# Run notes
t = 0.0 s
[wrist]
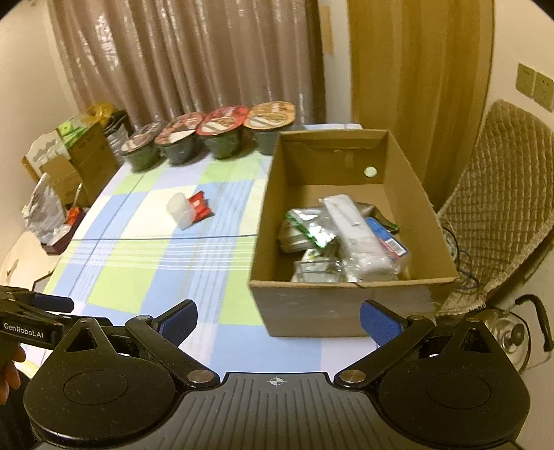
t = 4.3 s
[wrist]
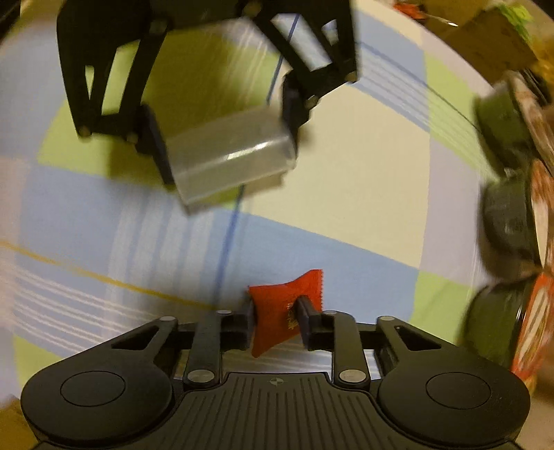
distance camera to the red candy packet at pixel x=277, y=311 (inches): 5.1
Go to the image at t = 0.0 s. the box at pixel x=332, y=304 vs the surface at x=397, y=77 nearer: box at pixel x=332, y=304
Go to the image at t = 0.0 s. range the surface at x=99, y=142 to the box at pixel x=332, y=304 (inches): 59.5
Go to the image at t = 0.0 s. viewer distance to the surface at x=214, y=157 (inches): 25.7
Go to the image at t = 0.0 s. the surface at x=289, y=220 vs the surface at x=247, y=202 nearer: surface at x=289, y=220
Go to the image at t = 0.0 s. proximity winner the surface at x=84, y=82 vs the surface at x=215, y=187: surface at x=215, y=187
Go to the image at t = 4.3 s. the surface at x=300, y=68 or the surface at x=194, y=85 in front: surface at x=300, y=68
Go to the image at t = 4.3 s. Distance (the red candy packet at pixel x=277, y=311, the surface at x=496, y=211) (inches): 8.8
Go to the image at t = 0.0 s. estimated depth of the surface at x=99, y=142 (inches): 44.8
